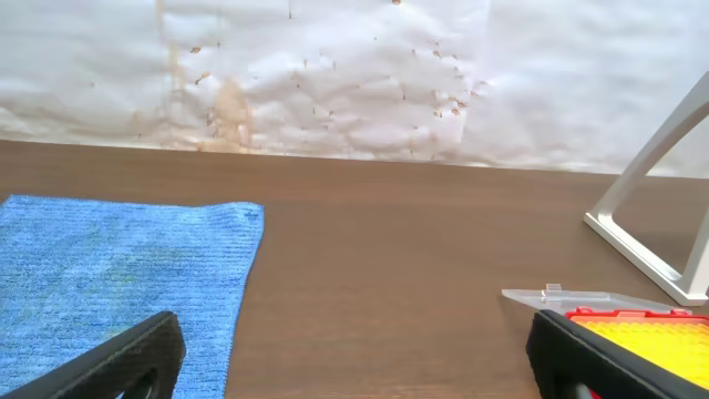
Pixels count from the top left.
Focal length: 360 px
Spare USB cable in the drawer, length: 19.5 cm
What depth does the camera see point (x=360, y=112) at? In cm, please. Tell me briefly.
It's about 59.1 cm away.
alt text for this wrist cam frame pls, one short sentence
A brown tabletop with a folded blue cloth on the left and a red and yellow item with a clear lid on the right, against a stained white backing.
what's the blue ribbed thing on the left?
It's a cloth, like a cleaning towel.
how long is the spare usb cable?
The spare USB cable is 19.5 cm long.
How far back from the lens is the white wall located at (x=355, y=77)? In cm, please. Tell me briefly.
Somewhere near 56.4 cm.
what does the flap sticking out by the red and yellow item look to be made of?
Clear plastic
